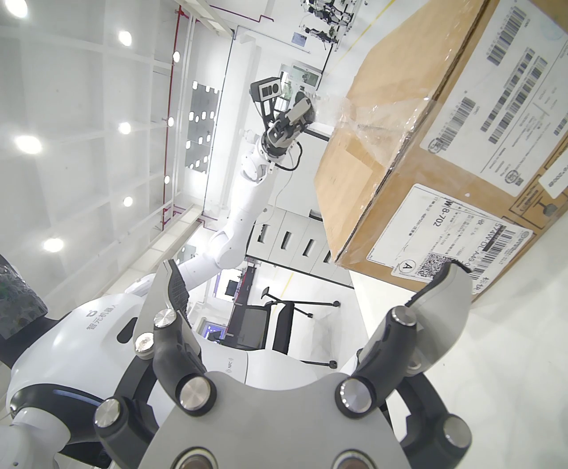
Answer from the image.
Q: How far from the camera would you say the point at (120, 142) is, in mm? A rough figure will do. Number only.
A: 3803
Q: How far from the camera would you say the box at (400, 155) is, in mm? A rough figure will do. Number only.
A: 152
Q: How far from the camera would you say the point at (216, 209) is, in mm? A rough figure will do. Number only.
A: 5704
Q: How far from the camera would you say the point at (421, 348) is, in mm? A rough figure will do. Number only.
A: 74
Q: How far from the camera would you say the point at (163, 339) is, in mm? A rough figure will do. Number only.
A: 77
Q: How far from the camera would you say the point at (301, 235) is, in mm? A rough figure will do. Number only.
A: 1070
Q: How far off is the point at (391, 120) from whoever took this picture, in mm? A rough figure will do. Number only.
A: 177
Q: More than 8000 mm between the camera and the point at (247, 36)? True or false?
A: False
